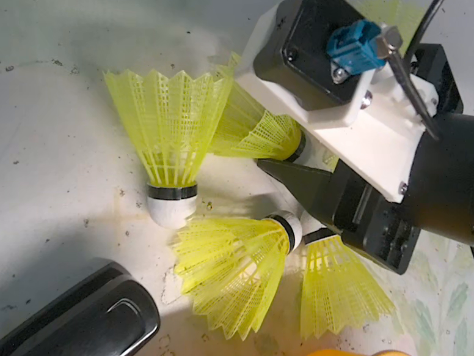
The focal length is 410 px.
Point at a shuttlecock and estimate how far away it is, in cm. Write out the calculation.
Pixel: (168, 110)
Edges: (169, 78), (170, 227)
Size in pixels = √((170 − 169)² + (227 − 78)²) = 149 px
Actual size ≈ 7.3 cm
Distance = focal length × actual size / size in pixels = 410 × 7.3 / 149 = 20.1 cm
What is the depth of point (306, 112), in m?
0.14
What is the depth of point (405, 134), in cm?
16.6
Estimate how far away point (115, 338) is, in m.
0.17
